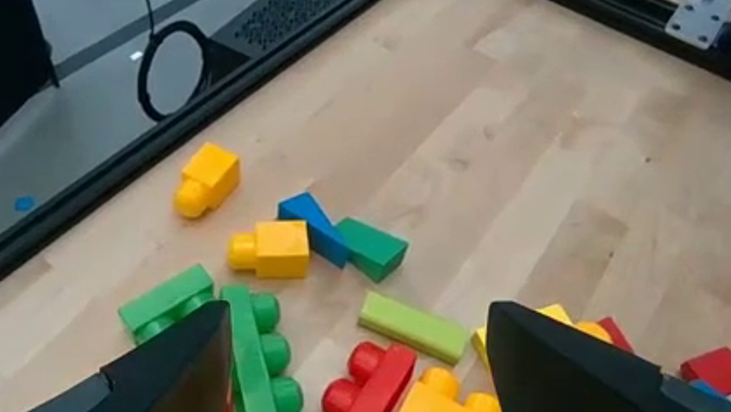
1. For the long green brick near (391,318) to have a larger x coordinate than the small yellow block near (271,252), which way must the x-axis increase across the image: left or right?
right
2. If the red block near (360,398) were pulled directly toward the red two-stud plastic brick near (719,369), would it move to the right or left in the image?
right
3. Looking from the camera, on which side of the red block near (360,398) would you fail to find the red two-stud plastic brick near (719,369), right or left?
left
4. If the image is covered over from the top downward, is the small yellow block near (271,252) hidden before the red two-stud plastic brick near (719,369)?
yes
